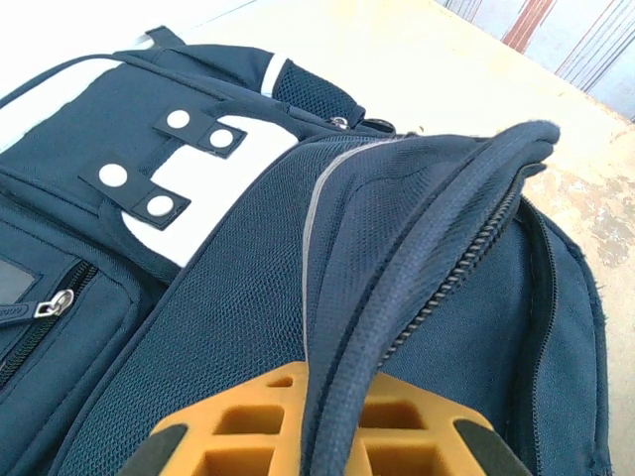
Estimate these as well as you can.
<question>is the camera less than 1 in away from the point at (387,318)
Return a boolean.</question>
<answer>false</answer>
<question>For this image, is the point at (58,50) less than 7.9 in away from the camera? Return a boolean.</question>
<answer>false</answer>
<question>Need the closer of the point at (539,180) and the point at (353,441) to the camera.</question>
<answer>the point at (353,441)</answer>
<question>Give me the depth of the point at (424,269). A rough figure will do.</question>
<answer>around 3 in</answer>
